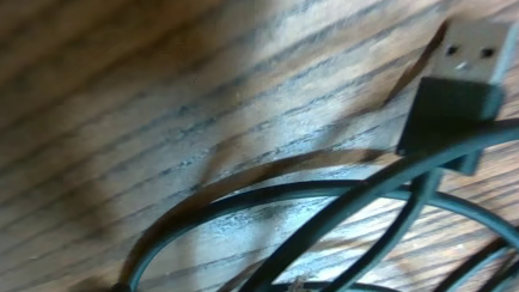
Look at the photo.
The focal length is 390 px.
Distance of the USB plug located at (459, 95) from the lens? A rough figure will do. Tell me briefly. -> Depth: 8 cm.
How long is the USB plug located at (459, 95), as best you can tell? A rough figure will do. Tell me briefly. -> Somewhere around 3 cm.
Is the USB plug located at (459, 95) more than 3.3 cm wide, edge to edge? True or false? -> false
